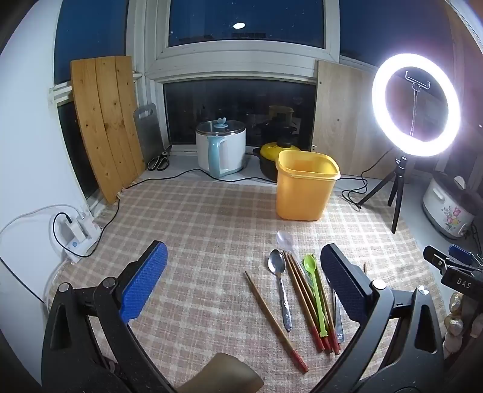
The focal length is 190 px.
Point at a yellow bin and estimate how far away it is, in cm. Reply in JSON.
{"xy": [307, 175], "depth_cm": 36.2}
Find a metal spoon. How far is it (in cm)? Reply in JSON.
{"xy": [275, 258], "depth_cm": 35.0}
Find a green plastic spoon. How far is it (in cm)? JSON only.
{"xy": [309, 261], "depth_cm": 34.3}
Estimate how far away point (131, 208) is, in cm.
47.2
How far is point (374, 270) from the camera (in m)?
0.310
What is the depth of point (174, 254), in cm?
35.8
